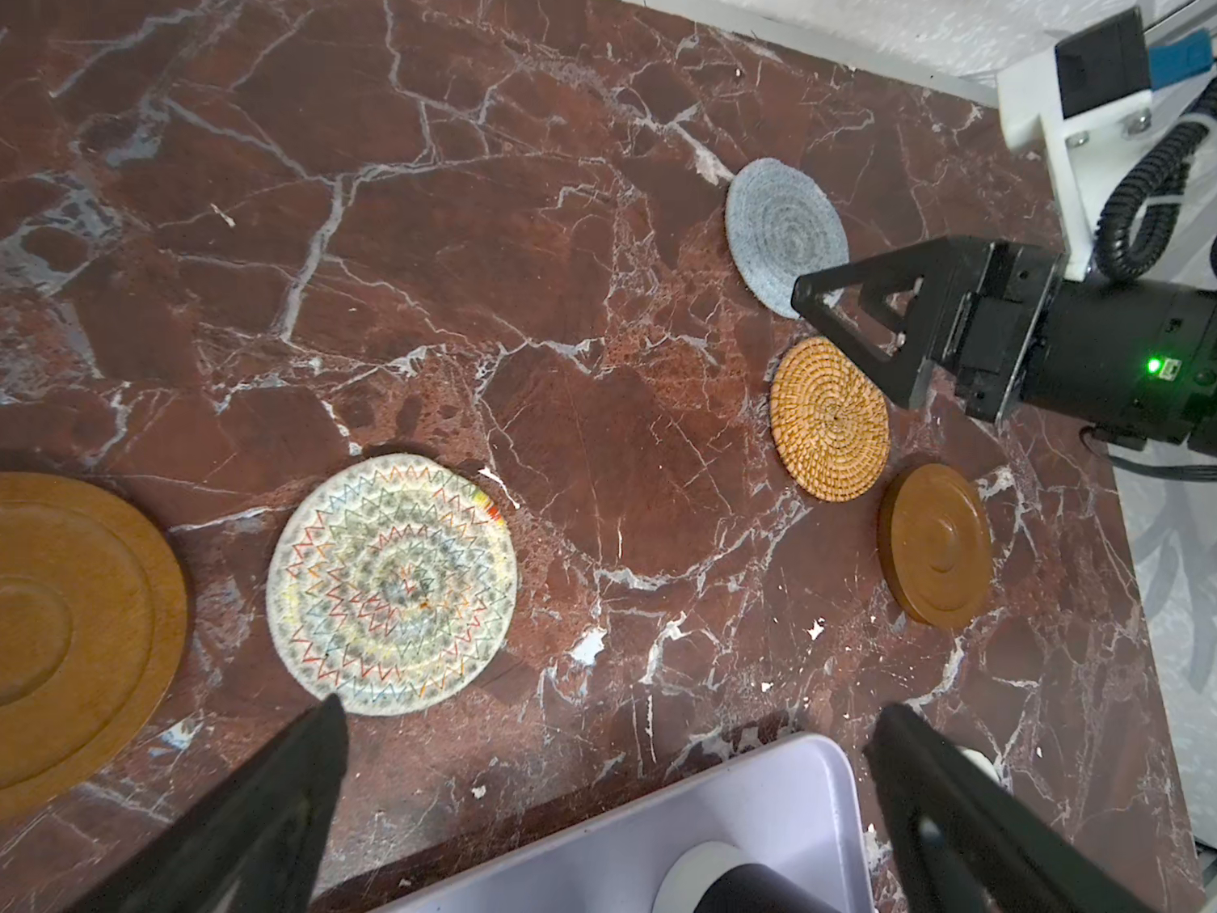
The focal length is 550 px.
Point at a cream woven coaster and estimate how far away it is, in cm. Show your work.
Location: (393, 585)
Edge pixels: (283, 531), (502, 644)
Apparent span = sqrt((502 - 283)**2 + (644 - 531)**2) = 246 px
True span ~ 10.7 cm
Depth = focal length * true span / apparent span = 550 * 10.7 / 246 = 23.9 cm
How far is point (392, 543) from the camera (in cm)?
24.8
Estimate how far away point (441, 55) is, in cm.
29.8
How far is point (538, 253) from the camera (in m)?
0.305
